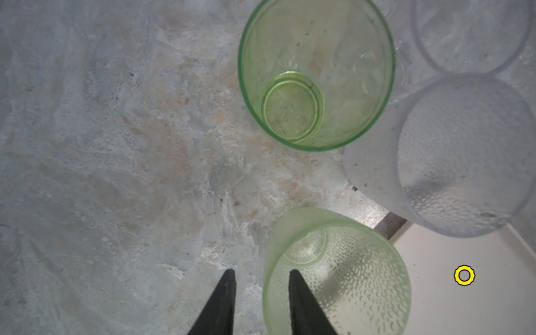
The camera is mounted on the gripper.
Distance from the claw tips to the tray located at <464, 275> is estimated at 206 mm.
